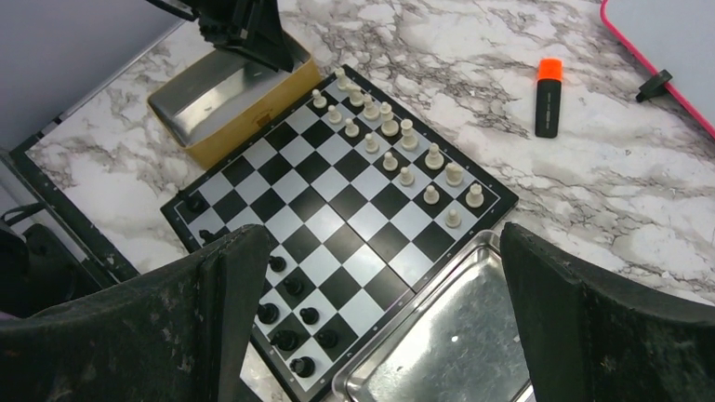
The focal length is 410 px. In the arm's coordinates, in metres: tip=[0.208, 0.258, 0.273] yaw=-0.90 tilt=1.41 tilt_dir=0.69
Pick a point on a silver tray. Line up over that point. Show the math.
Silver tray: at (442, 355)
Where the gripper would land: (426, 342)
Error right in the picture ≈ 0.013 m
Error up in the picture ≈ -0.012 m
Picture right, in the arm's axes = (cos(yaw), sin(yaw)) = (cos(-0.90), sin(-0.90)) = (0.622, -0.783)
Picture up, in the arm's axes = (-sin(yaw), cos(yaw)) = (0.783, 0.622)
Move = error right × picture right + error up × picture up = 0.013 × (0.622, -0.783) + (-0.012) × (0.783, 0.622) = (-0.001, -0.018) m
New position = tip + move = (0.208, 0.258) + (-0.001, -0.018) = (0.207, 0.240) m
Length of the move = √((-0.001)² + (-0.018)²) = 0.018 m
Lined up to begin with (within 0.02 m)? 0.018 < 0.02, so yes
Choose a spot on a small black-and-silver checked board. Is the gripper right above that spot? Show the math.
Small black-and-silver checked board: at (368, 241)
Where the gripper would land: (426, 342)
Error right in the picture ≈ -0.052 m
Error up in the picture ≈ 0.095 m
Picture right, in the arm's axes = (cos(yaw), sin(yaw)) = (cos(-0.90), sin(-0.90)) = (0.622, -0.783)
Picture up, in the arm's axes = (-sin(yaw), cos(yaw)) = (0.783, 0.622)
Move = error right × picture right + error up × picture up = -0.052 × (0.622, -0.783) + 0.095 × (0.783, 0.622) = (0.042, 0.100) m
New position = tip + move = (0.208, 0.258) + (0.042, 0.100) = (0.250, 0.358) m
Length of the move = √(0.042² + 0.100²) = 0.108 m
Lined up (within 0.02 m)? 0.108 ≥ 0.02, so no
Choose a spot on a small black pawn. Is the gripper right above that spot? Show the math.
Small black pawn: at (267, 317)
Where the gripper would land: (426, 342)
Error right in the picture ≈ -0.146 m
Error up in the picture ≈ 0.023 m
Picture right, in the arm's axes = (cos(yaw), sin(yaw)) = (cos(-0.90), sin(-0.90)) = (0.622, -0.783)
Picture up, in the arm's axes = (-sin(yaw), cos(yaw)) = (0.783, 0.622)
Move = error right × picture right + error up × picture up = -0.146 × (0.622, -0.783) + 0.023 × (0.783, 0.622) = (-0.073, 0.129) m
New position = tip + move = (0.208, 0.258) + (-0.073, 0.129) = (0.135, 0.387) m
Length of the move = √((-0.073)² + 0.129²) = 0.148 m
Lined up (within 0.02 m)? 0.148 ≥ 0.02, so no
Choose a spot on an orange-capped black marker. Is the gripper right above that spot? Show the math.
Orange-capped black marker: at (549, 73)
Where the gripper would land: (426, 342)
Error right in the picture ≈ 0.159 m
Error up in the picture ≈ 0.287 m
Picture right, in the arm's axes = (cos(yaw), sin(yaw)) = (cos(-0.90), sin(-0.90)) = (0.622, -0.783)
Picture up, in the arm's axes = (-sin(yaw), cos(yaw)) = (0.783, 0.622)
Move = error right × picture right + error up × picture up = 0.159 × (0.622, -0.783) + 0.287 × (0.783, 0.622) = (0.324, 0.054) m
New position = tip + move = (0.208, 0.258) + (0.324, 0.054) = (0.532, 0.312) m
Length of the move = √(0.324² + 0.054²) = 0.328 m
Lined up (within 0.02 m)? 0.328 ≥ 0.02, so no
